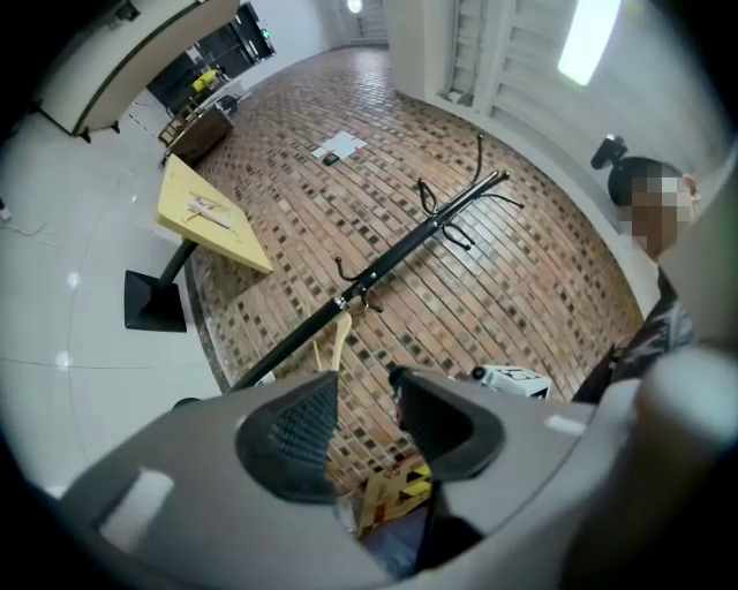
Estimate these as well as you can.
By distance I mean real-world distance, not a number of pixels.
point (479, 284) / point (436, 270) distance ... 7.8in
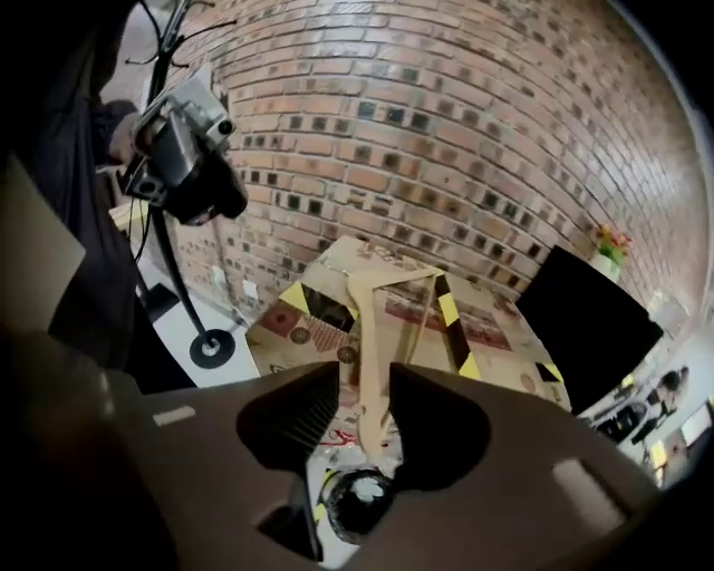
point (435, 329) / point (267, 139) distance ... 26.9in
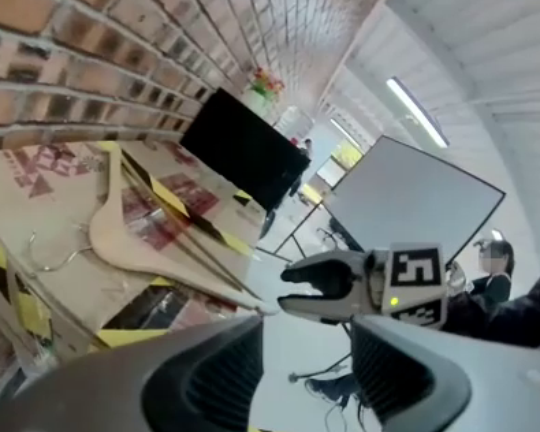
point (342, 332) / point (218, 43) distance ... 90.0in
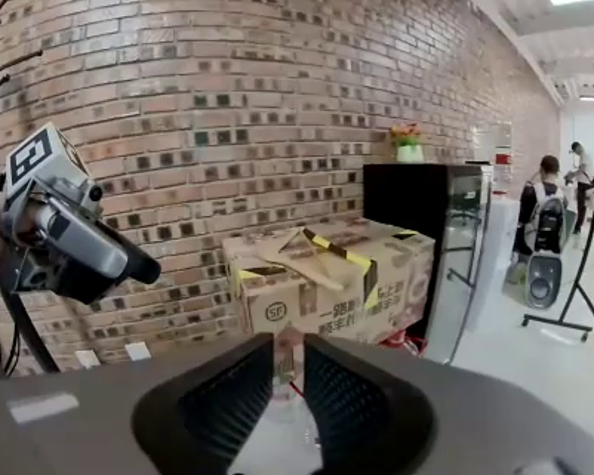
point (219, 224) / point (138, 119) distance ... 17.5in
